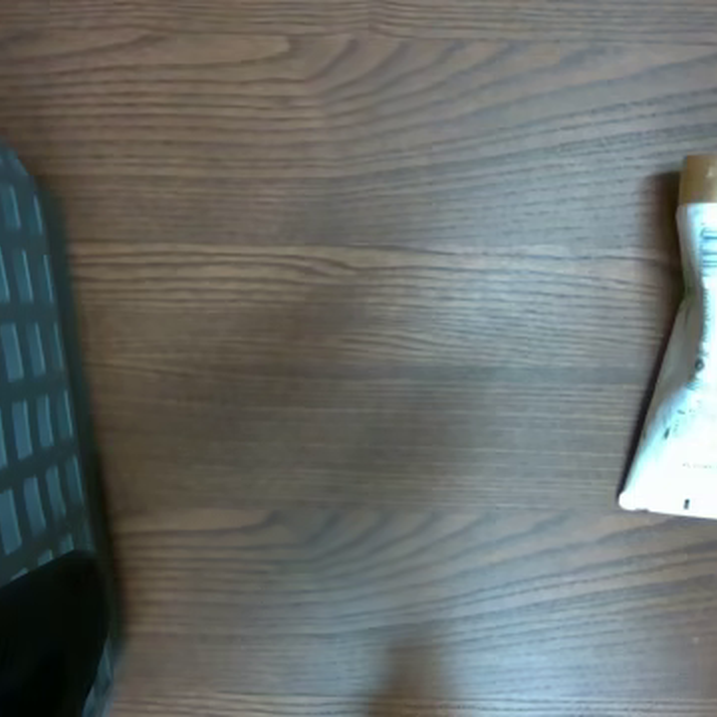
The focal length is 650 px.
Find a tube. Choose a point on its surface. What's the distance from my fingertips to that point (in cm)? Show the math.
Where the fingertips would meet: at (428, 589), depth ≈ 9.5 cm
Tube: at (686, 477), depth ≈ 37.7 cm
Forward = object depth − fingertip depth = 37.7 − 9.5 = 28.2 cm
Right of the fingertips ≈ 14.7 cm
Down from the fingertips ≈ 3.4 cm
Total distance = √(forward² + right² + down²) = √(28.2² + 14.7² + 3.4²) = 32.0 cm
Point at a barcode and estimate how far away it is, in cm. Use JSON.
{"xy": [714, 239], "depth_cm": 33.7}
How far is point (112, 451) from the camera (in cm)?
40.0
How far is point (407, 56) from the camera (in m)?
0.382
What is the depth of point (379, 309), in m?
0.393
